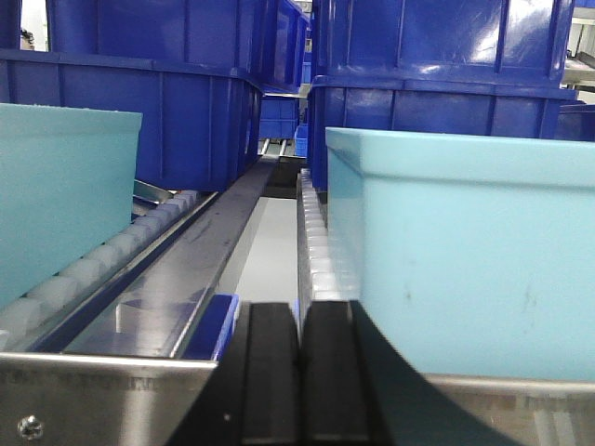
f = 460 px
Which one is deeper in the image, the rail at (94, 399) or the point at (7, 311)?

The point at (7, 311) sits farther back.

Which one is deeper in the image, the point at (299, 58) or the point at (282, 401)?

The point at (299, 58) sits farther back.

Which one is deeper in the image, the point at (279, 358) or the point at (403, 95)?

The point at (403, 95) sits farther back.

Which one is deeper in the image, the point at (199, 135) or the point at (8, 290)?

The point at (199, 135) sits farther back.

